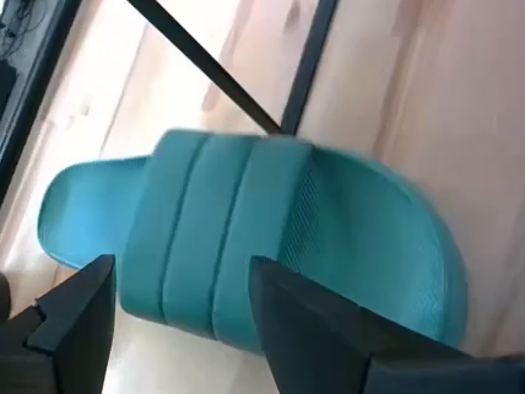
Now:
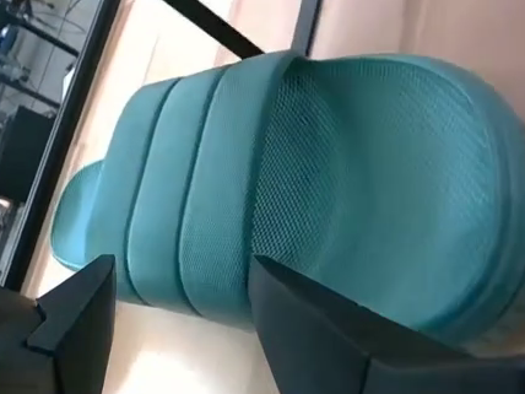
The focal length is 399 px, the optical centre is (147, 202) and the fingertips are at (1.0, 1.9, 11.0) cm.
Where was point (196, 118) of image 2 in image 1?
[231, 183]
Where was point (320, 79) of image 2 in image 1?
[322, 163]
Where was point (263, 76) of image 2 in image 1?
[292, 166]
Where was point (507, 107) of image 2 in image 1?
[450, 236]
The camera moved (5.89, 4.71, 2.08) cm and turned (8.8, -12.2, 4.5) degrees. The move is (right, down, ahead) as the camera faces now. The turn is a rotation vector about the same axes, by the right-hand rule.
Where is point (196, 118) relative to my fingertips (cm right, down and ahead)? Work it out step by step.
Match in image 1: (231, 183)
Lens distortion: small
Without the rotation = (231, 183) rotated by (-8.8, 12.2, -4.5) degrees = (326, 235)
Shift in x = 326 - 196 = 130 px
Pixels from centre = 326 - 147 = 179 px
Depth = (focal length * move right - pixels from centre * move ahead) / shift = (399 * 5.89 - 179 * 2.08) / 130 = (2350.11 - 372.32) / 130 = 1977.79 / 130 = 15.2 cm
Right of the camera = (x - centre x) * depth / focal length = (196 - 147) * 15.2 / 399 = 1.9 cm
Down from the camera = (y - centre y) * depth / focal length = (118 - 202) * 15.2 / 399 = -3.2 cm
From the fingertips = (right, down, depth) - fingertips = (1.9, -3.2, 15.2) - (1.0, 1.9, 11.0) = (0.9, -5.1, 4.2) cm
Is that point where the fingertips would close? no
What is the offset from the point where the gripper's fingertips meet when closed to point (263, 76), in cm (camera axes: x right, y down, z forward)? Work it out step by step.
Match in image 1: (292, 166)
Lens distortion: small
Without the rotation = (292, 166) rotated by (-8.8, 12.2, -4.5) degrees = (396, 211)
Shift in y = 211 - 76 = 135 px
Pixels from centre = 211 - 202 = 9 px
Depth = (focal length * move down - pixels from centre * move ahead) / shift = (399 * 4.71 - 9 * 2.08) / 135 = (1879.29 - 18.72) / 135 = 1860.57 / 135 = 13.8 cm
Right of the camera = (x - centre x) * depth / focal length = (263 - 147) * 13.8 / 399 = 4.0 cm
Down from the camera = (y - centre y) * depth / focal length = (76 - 202) * 13.8 / 399 = -4.4 cm
From the fingertips = (right, down, depth) - fingertips = (4.0, -4.4, 13.8) - (1.0, 1.9, 11.0) = (3.0, -6.3, 2.8) cm
Is that point where the fingertips would close? no
